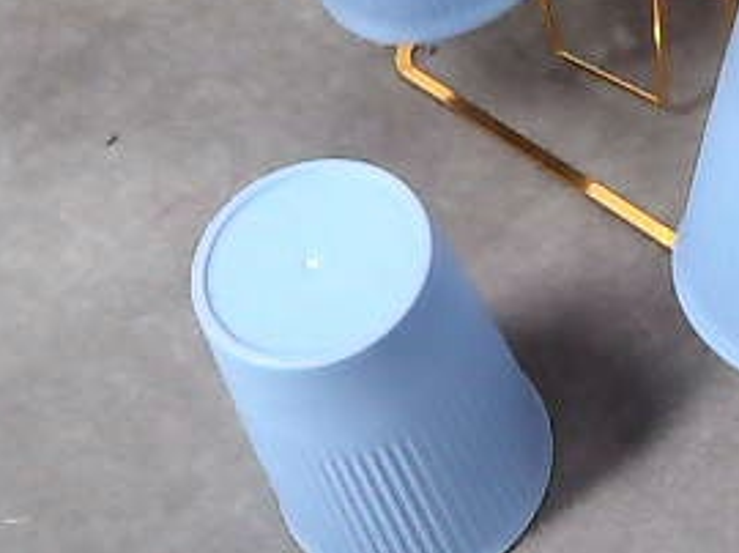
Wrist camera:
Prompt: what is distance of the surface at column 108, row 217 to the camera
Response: 44.1 cm.

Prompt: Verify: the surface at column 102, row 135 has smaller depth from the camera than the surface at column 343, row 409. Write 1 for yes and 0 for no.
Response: 0

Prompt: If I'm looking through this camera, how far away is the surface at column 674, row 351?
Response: 35.9 cm.

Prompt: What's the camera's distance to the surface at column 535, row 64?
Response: 43.1 cm.

